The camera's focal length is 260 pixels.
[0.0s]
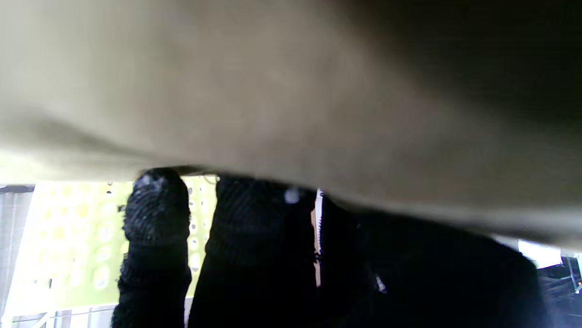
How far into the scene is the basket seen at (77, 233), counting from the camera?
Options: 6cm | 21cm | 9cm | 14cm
21cm
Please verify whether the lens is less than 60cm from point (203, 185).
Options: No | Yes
Yes
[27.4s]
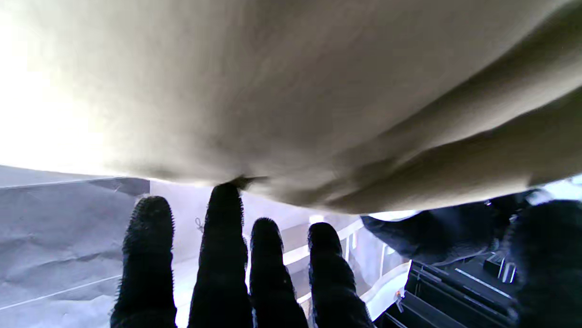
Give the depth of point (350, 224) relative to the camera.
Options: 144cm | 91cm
91cm
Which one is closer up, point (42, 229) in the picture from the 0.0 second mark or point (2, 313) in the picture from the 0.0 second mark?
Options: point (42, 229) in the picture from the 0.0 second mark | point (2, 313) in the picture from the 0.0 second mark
point (42, 229) in the picture from the 0.0 second mark
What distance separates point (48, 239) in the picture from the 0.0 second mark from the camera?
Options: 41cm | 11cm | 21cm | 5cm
21cm
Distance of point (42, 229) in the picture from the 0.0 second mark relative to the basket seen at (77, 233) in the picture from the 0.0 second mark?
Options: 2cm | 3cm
3cm
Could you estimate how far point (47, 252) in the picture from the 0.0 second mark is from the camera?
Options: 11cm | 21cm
21cm
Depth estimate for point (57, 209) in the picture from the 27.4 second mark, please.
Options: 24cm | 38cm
38cm
